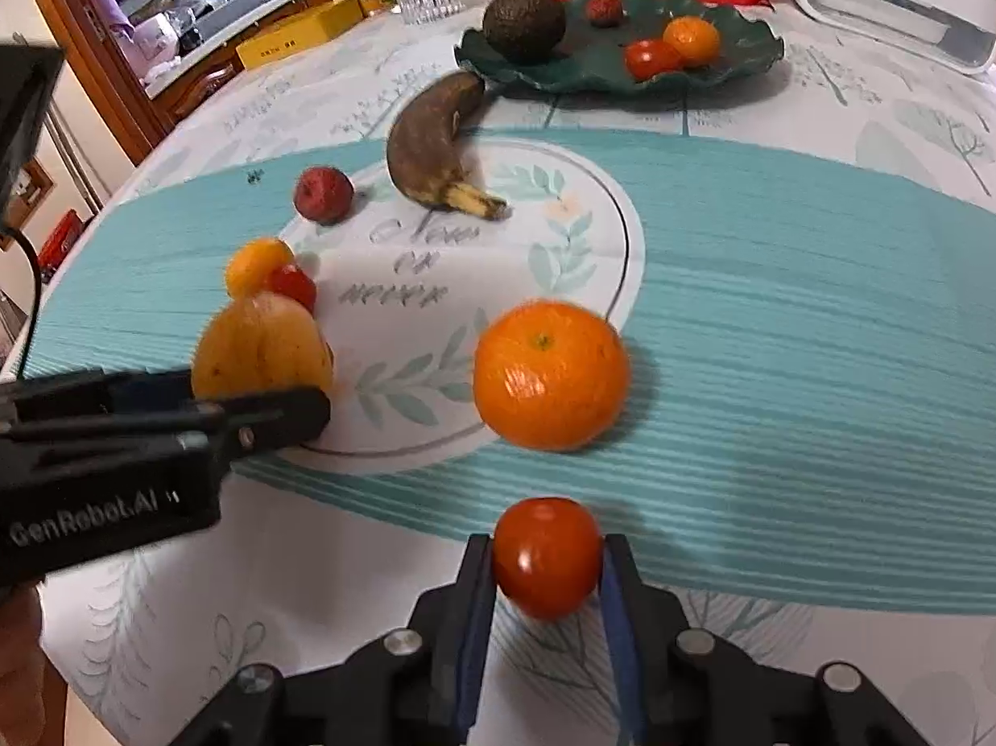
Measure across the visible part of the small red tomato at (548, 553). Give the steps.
Physical size: about 3.0 cm
Edges: (548, 497), (548, 621)
Size in pixels = 621 - 497 = 124 px
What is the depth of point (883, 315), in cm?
16.2
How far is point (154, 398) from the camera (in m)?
0.14
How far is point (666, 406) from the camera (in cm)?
15.8
